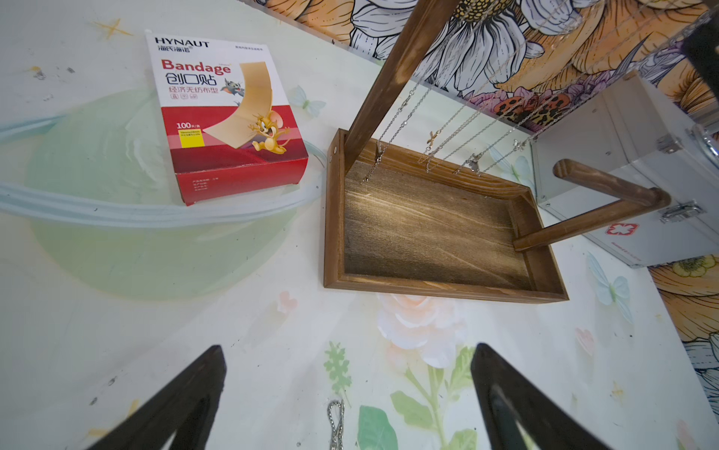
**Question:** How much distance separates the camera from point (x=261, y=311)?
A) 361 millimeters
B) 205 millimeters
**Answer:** B

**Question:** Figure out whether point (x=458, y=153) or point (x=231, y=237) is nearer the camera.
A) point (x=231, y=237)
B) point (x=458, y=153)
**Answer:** A

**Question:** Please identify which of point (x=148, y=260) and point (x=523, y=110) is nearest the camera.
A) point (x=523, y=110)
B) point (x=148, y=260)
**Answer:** B

